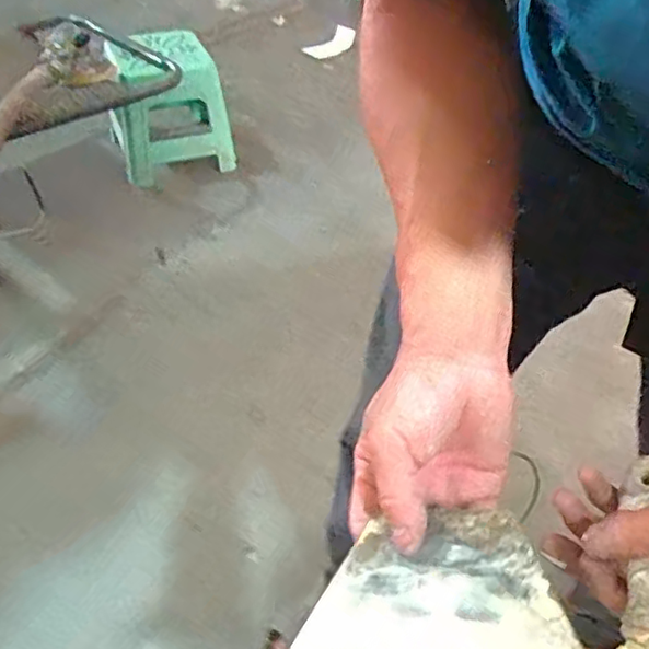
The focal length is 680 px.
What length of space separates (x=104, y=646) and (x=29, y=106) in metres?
0.915

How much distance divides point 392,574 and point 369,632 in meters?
0.031

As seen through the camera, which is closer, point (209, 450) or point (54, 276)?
point (209, 450)

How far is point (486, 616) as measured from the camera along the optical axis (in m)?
0.323

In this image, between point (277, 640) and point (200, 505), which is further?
point (200, 505)

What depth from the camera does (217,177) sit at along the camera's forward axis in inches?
64.95

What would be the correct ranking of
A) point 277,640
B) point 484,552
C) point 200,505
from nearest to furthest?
1. point 484,552
2. point 277,640
3. point 200,505

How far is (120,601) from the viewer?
1.010 m

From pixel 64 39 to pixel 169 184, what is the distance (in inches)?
14.12

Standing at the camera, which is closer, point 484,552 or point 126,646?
point 484,552

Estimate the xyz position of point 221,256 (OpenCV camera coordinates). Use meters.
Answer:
(-0.225, -0.149, 1.509)

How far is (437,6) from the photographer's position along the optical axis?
0.389 m

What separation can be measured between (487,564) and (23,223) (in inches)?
48.29

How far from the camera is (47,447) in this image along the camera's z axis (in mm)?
1163

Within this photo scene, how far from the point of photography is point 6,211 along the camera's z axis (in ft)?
4.221

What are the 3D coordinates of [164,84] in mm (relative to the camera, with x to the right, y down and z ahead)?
(-351, -529, 1523)

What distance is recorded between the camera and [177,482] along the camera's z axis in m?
1.179

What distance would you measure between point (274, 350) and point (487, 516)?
102.2 centimetres

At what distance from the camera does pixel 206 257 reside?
149.2 centimetres

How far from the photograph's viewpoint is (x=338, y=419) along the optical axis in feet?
3.908

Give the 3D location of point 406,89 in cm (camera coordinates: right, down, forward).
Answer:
(4.8, -13.8, 39.5)

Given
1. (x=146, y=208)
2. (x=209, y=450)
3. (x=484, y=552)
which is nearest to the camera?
(x=484, y=552)

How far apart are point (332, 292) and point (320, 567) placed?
65.9cm
